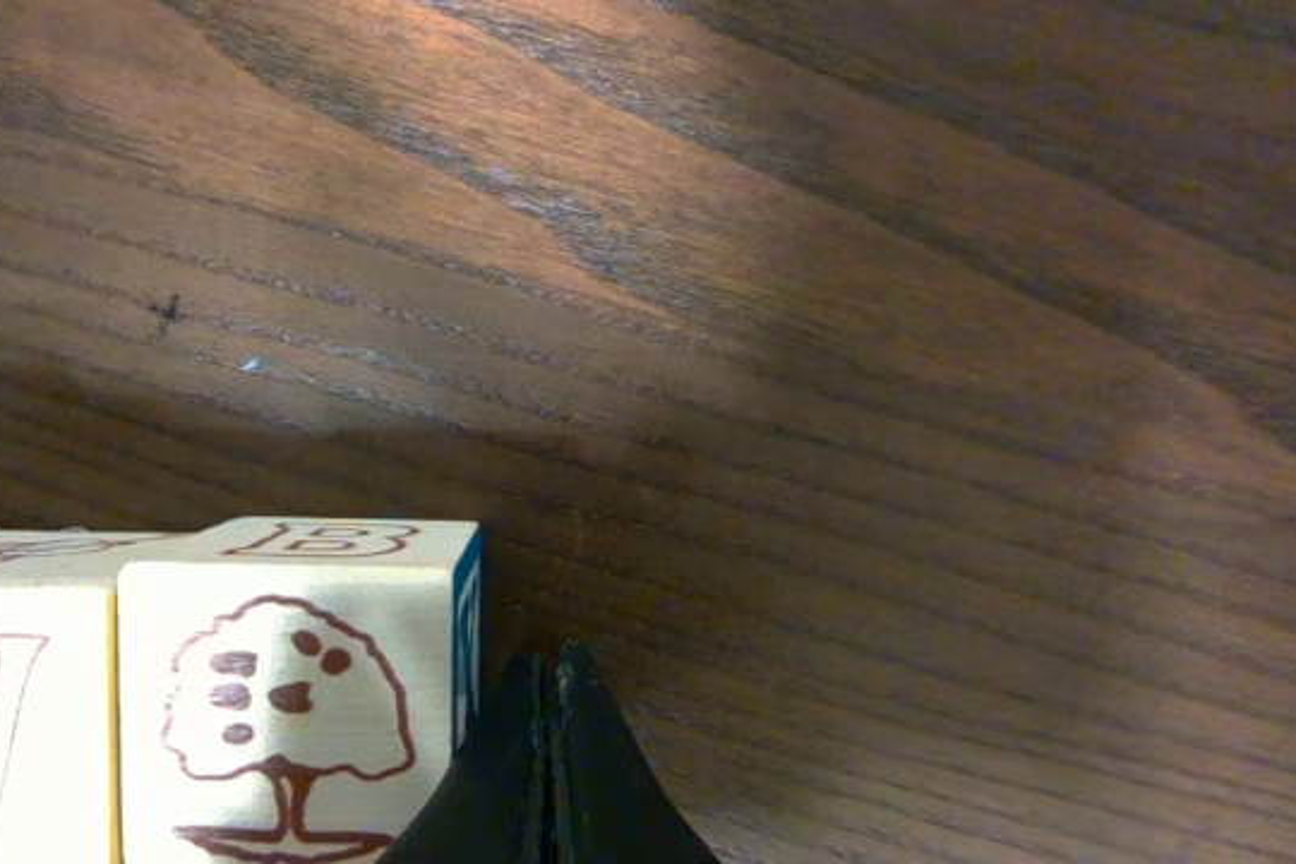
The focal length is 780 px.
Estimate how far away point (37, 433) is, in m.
0.100
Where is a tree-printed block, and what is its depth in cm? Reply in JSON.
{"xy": [303, 622], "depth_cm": 7.1}
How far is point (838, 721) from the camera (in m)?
0.097
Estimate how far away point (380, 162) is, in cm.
9.8
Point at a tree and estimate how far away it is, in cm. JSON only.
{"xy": [286, 706], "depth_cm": 7.2}
